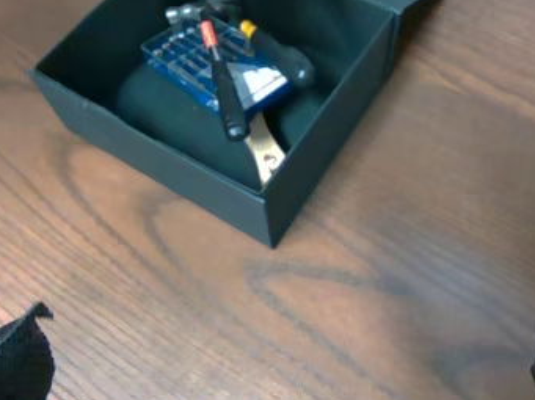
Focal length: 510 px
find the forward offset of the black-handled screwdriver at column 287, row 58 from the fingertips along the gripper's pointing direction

323 millimeters

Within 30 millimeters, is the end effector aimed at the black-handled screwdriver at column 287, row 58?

Yes

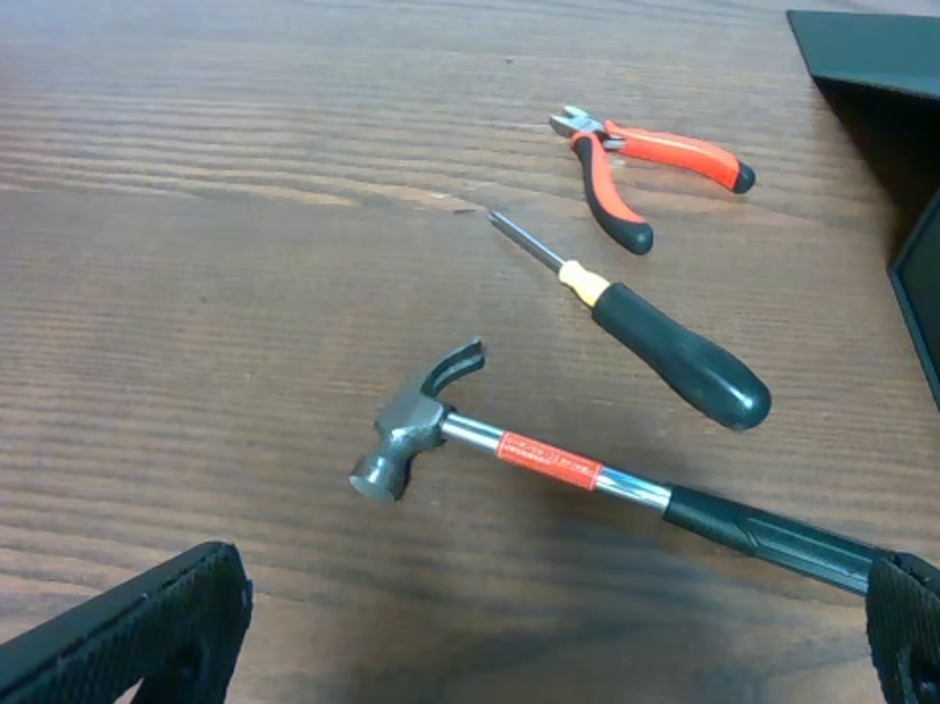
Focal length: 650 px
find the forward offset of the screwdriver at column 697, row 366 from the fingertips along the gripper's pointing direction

136 millimeters

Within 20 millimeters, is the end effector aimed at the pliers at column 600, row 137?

No

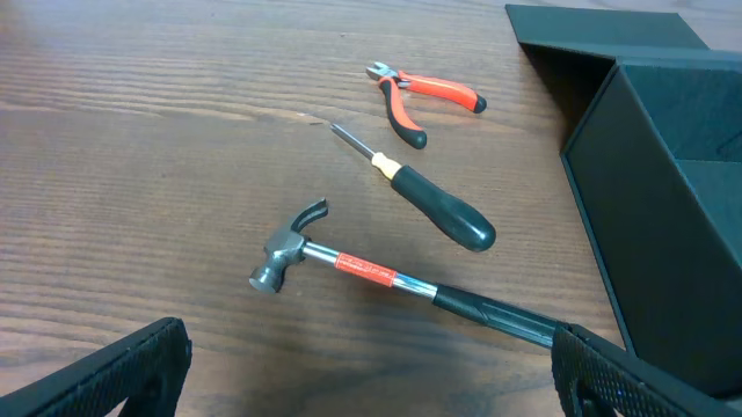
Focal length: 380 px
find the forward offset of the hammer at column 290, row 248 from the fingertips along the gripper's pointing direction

113 millimeters

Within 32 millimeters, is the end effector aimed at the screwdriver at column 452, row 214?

No

